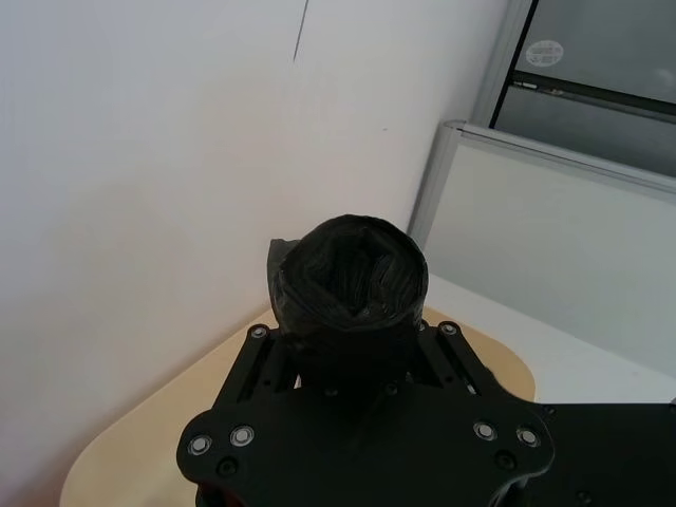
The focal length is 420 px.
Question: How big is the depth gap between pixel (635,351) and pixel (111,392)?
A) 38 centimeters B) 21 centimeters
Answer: A

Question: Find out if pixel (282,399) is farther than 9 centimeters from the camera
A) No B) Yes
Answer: B

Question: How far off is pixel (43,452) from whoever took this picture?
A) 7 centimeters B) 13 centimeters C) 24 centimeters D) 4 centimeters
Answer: C

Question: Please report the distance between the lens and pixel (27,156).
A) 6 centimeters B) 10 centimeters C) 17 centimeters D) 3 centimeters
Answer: C

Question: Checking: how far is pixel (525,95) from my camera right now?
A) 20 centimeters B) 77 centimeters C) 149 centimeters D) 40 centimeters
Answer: B

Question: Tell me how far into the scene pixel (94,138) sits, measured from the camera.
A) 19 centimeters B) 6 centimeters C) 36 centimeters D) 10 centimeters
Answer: A

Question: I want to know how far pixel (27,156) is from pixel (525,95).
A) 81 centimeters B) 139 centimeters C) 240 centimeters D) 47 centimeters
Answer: A

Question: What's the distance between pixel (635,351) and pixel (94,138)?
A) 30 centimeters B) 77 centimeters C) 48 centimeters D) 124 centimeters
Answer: B

